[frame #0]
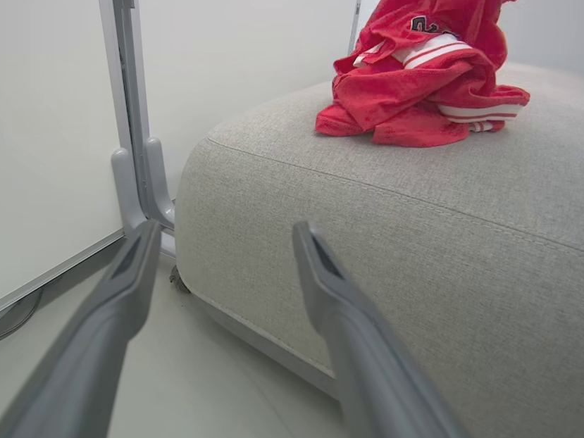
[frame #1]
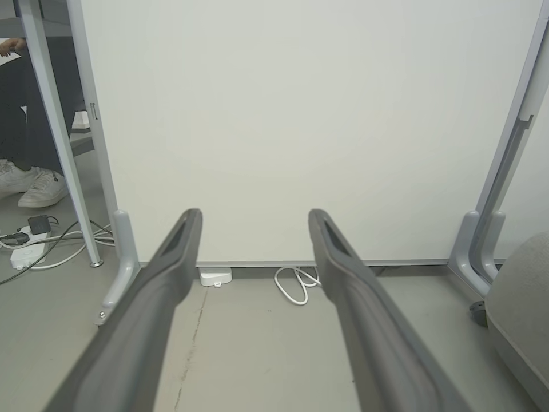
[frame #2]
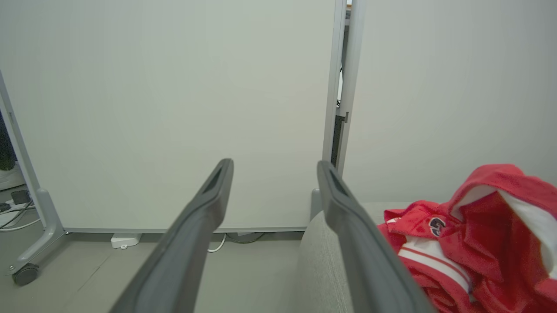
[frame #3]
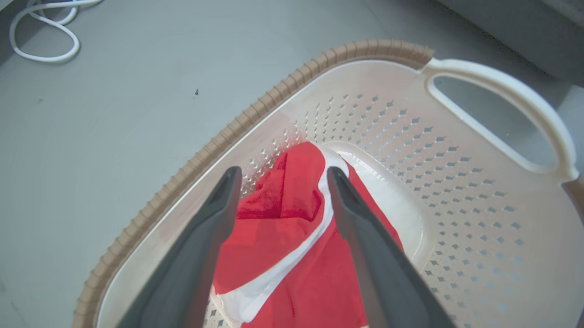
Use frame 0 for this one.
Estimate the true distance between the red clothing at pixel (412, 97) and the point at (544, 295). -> approx. 18.6 centimeters
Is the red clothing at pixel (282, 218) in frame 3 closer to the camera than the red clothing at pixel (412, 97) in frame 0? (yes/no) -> yes
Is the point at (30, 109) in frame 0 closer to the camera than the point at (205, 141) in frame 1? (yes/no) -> yes
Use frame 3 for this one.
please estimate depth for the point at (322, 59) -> approx. 15.5 centimeters
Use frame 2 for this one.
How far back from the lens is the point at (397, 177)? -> approx. 72.4 centimeters
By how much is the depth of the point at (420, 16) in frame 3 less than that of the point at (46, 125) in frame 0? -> 11.2 centimeters
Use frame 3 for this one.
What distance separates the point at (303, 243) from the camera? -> approx. 19.1 centimeters
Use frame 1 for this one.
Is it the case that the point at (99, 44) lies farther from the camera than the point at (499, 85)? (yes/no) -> no
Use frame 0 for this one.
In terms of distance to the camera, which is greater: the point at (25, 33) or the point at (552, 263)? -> the point at (25, 33)
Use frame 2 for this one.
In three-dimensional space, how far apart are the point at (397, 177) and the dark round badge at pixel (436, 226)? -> approx. 53.4 centimeters
